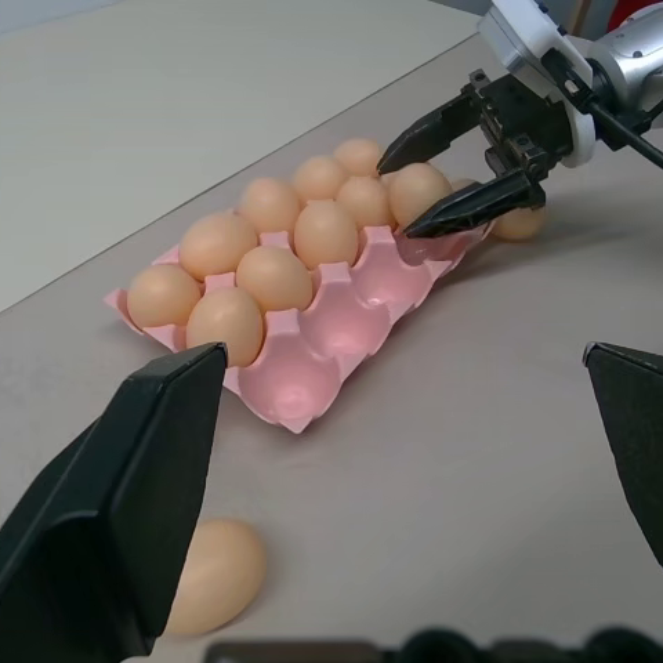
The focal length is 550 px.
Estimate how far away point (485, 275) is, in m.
0.349
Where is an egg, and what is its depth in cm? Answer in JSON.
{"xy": [420, 191], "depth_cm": 32.6}
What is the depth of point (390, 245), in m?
0.315
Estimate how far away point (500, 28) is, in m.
0.277
